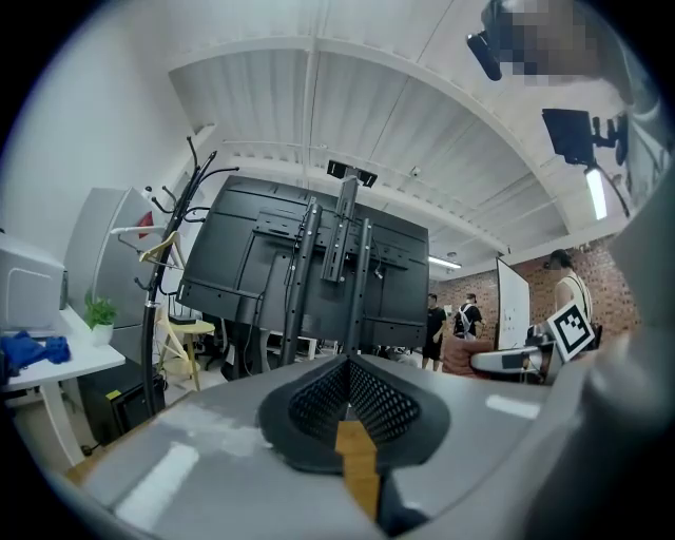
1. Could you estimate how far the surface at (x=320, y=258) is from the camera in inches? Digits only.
25.1
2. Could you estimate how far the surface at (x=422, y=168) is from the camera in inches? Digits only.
63.1
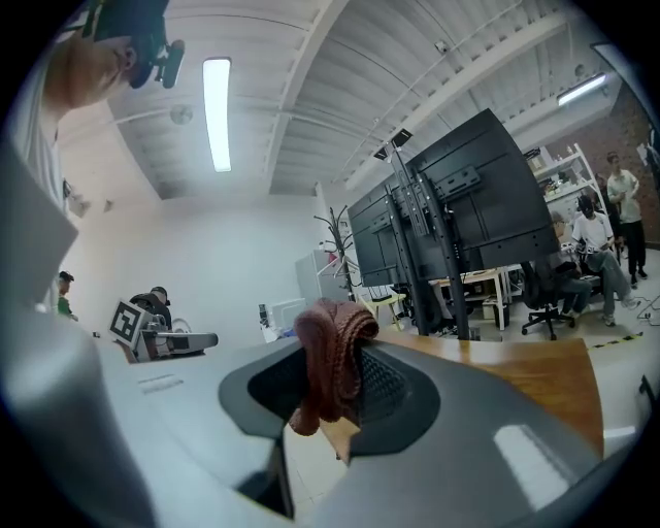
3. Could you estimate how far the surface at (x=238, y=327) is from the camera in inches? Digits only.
67.7
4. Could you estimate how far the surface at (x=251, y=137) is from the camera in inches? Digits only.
54.9
